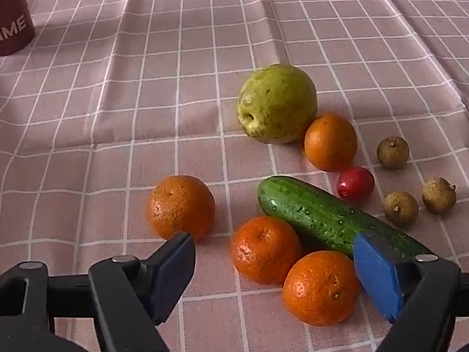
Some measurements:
What is the depth value of the cucumber, in mm? Reply in plain English.
Answer:
Measured from the camera, the cucumber is 264 millimetres away.
How about the orange at (320, 286), does it exceed 20 millimetres across? Reply YES or NO.
Answer:
YES
Please compute the straight-line distance between the orange at (320, 286) and the cucumber at (320, 217). Answer in mm. Reply in plain English.
Answer:
From the orange at (320, 286) to the cucumber at (320, 217) it is 52 millimetres.
Which is further into the scene, the pink checked cloth or the orange at (320, 286)? Reply in plain English.
Answer:
Measured from the camera, the farther of the pink checked cloth and the orange at (320, 286) is the pink checked cloth.
